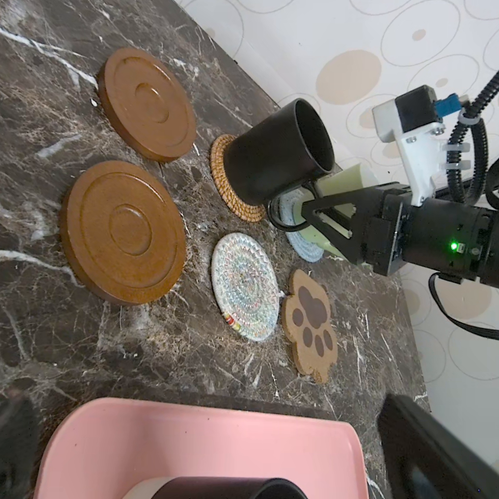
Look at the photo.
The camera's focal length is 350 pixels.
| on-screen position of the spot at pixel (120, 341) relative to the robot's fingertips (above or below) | above |
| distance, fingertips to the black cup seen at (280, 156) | 0.294 metres |
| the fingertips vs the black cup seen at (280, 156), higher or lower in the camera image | lower |
